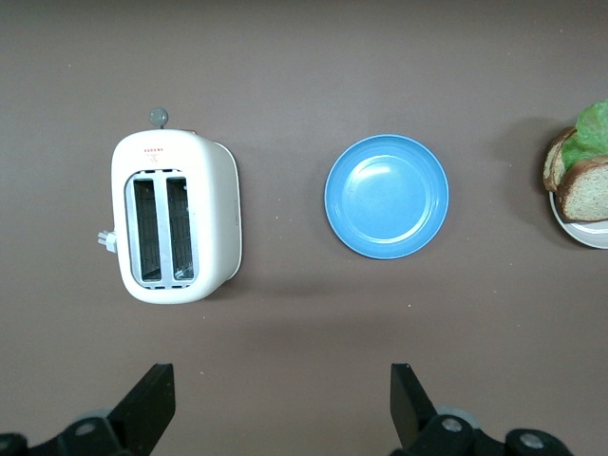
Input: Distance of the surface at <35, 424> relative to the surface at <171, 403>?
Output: Looks like 726 millimetres.
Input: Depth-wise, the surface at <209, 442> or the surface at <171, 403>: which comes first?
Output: I'd say the surface at <171, 403>.
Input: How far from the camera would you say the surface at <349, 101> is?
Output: The surface at <349, 101> sits about 595 millimetres away.
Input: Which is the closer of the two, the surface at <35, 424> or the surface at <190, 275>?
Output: The surface at <190, 275> sits closer.
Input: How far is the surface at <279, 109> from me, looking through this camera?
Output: Depth: 598 millimetres.
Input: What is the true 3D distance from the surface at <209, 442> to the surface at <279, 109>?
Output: Roughly 595 millimetres in a straight line.
